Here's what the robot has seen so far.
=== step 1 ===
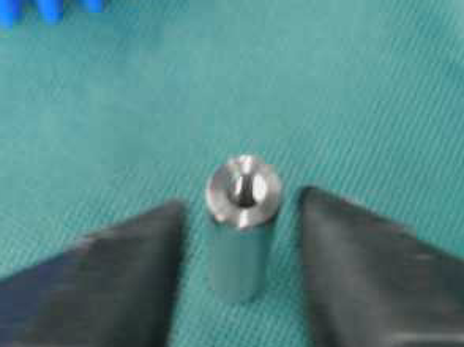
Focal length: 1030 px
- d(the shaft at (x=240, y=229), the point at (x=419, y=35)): 6.9 centimeters
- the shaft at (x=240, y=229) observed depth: 15.8 centimeters
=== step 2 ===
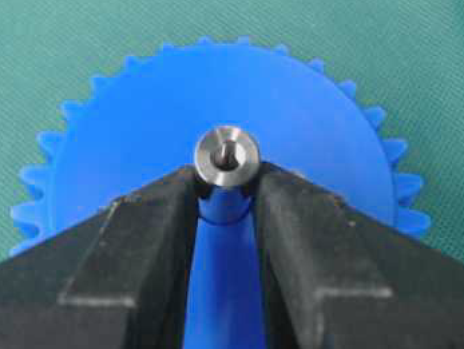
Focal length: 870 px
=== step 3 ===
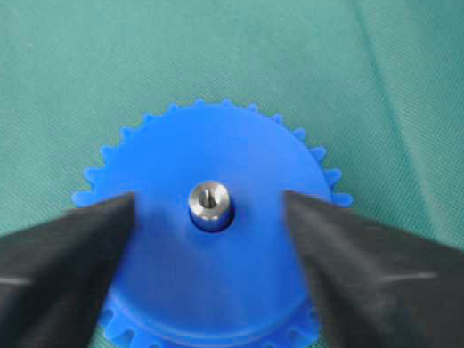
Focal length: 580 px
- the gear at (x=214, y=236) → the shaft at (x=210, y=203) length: 0.9 centimeters
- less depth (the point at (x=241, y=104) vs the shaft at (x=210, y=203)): The shaft at (x=210, y=203)
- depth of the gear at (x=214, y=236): 15.6 centimeters
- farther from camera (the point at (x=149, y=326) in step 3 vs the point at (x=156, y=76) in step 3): The point at (x=156, y=76) in step 3
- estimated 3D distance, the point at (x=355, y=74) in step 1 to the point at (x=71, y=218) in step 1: 6.2 centimeters
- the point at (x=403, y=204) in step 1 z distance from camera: 19.2 centimeters
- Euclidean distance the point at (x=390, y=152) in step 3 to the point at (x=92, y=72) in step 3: 11.5 centimeters
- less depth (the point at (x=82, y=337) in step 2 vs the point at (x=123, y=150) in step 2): The point at (x=82, y=337) in step 2
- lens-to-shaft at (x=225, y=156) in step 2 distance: 15.8 centimeters
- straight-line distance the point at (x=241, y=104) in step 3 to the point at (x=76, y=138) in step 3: 6.1 centimeters
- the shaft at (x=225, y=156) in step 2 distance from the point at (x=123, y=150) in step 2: 2.3 centimeters
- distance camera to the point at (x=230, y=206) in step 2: 16.5 centimeters
